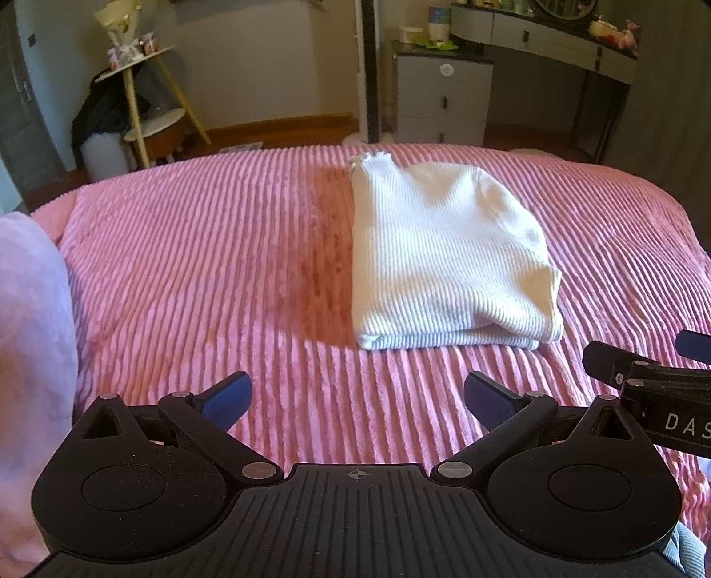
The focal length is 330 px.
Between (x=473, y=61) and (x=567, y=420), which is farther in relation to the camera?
(x=473, y=61)

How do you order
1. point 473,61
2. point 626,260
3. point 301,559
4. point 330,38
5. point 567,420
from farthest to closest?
point 330,38, point 473,61, point 626,260, point 567,420, point 301,559

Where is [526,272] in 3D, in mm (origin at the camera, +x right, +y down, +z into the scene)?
(156, -22, 282)

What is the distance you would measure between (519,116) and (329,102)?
109.3 cm

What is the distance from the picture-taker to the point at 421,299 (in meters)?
0.262

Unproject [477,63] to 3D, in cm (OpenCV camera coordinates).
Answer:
(48.4, -93.9, 105.5)

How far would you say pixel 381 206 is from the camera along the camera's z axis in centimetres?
35.0

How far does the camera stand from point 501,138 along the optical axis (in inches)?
63.71

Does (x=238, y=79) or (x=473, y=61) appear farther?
(x=238, y=79)

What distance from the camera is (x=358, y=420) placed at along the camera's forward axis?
259 millimetres

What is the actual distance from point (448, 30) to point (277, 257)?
1545 millimetres

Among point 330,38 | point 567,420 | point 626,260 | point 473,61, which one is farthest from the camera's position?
point 330,38

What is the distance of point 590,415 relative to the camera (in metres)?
0.072

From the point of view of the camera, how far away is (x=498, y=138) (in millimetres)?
1613

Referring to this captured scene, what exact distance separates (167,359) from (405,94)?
133.9 cm

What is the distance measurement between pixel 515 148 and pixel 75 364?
1.942 metres

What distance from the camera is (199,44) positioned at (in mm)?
1294

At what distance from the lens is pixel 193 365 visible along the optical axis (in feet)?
0.946

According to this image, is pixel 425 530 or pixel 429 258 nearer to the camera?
pixel 425 530

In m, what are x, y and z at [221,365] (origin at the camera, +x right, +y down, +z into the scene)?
(-0.126, 0.065, 0.290)

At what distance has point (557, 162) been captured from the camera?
510 mm

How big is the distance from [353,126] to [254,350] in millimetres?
1768

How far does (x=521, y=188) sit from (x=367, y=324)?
35.8 centimetres
